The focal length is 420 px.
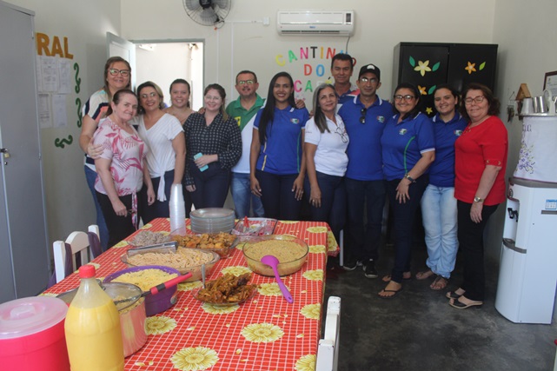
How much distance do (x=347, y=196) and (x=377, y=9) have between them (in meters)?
2.11

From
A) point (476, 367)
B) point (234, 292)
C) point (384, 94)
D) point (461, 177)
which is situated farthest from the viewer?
point (384, 94)

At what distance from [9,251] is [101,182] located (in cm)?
68

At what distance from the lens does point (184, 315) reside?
1164 mm

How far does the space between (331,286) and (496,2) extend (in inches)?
123

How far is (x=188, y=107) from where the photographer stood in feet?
11.1

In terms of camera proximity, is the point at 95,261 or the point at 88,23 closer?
the point at 95,261

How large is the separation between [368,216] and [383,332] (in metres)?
0.94

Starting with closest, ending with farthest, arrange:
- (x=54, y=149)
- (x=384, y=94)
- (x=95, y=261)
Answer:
(x=95, y=261)
(x=54, y=149)
(x=384, y=94)

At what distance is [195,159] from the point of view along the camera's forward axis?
9.68 ft

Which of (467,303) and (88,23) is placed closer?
(467,303)

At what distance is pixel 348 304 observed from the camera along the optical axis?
9.04ft

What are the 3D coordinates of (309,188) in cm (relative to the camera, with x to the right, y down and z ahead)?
(23, 3, 304)

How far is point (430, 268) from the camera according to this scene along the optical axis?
3.23 metres

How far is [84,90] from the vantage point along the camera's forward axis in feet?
11.9

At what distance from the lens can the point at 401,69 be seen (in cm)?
372

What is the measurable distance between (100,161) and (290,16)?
2.58m

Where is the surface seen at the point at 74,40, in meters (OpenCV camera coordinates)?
(-1.69, -1.20, 3.45)

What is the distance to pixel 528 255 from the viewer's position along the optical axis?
244 centimetres

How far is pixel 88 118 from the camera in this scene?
2666 mm

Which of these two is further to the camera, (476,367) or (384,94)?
(384,94)

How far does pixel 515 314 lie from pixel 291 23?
3101 mm

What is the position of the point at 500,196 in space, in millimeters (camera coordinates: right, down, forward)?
(1350, 69, 2539)
